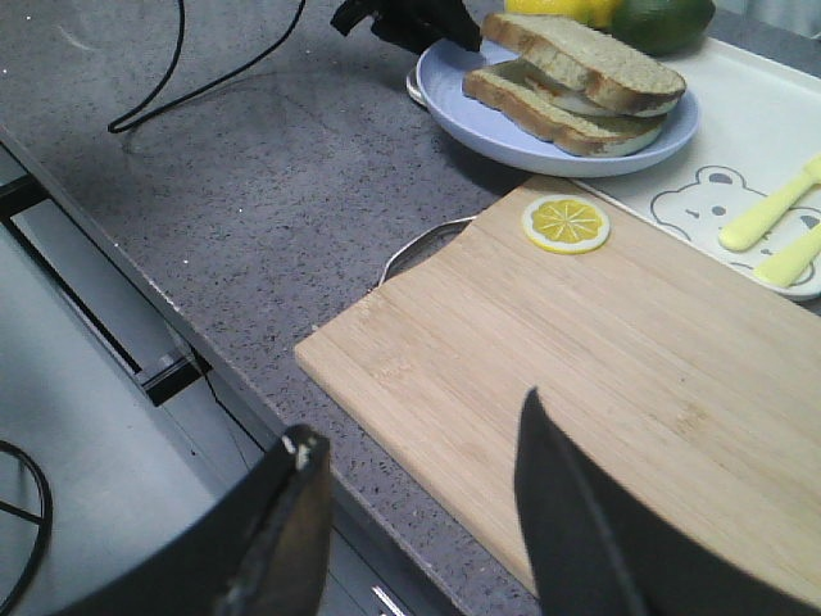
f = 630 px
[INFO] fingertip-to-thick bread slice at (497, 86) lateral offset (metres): right 0.07
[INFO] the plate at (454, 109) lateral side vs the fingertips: right
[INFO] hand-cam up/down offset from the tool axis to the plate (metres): up 0.03
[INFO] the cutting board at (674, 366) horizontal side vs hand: right
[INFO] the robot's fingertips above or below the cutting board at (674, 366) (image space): below
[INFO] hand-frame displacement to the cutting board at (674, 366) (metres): right 0.14; down 0.09; forward 0.22
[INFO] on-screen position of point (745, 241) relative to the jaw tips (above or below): above
